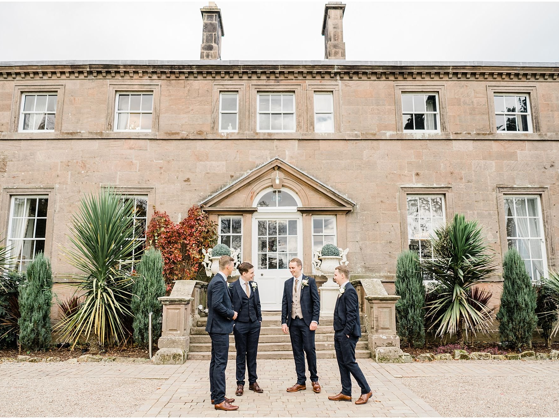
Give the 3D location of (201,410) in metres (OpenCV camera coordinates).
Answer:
(-0.91, 2.35, 4.99)

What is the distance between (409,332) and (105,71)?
33.4 ft

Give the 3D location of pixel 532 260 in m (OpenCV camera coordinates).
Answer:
(6.60, 1.34, 11.18)

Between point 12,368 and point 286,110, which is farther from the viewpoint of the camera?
point 286,110

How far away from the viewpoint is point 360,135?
11.5 meters

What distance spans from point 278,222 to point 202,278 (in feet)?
7.69

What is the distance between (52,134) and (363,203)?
8.43m

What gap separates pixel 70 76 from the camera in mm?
11692

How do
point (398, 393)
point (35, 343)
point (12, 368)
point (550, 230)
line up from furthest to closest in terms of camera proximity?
point (550, 230), point (35, 343), point (12, 368), point (398, 393)

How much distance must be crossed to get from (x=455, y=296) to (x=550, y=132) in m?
5.96

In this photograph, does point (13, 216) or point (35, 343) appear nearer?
point (35, 343)

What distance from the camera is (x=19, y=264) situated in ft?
35.7

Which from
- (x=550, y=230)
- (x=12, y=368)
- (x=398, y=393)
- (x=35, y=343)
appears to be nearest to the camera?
(x=398, y=393)

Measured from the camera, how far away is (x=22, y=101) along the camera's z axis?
11789 millimetres

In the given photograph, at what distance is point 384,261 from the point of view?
10814mm

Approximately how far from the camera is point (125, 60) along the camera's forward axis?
38.1 ft

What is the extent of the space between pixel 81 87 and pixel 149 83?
1862 mm

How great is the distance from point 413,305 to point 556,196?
5523 mm

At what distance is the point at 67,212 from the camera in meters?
11.0

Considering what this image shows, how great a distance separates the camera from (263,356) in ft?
26.9

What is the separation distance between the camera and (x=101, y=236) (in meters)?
8.71

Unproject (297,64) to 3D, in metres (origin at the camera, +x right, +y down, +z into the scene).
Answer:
(0.48, -3.95, 11.63)

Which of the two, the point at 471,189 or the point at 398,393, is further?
the point at 471,189
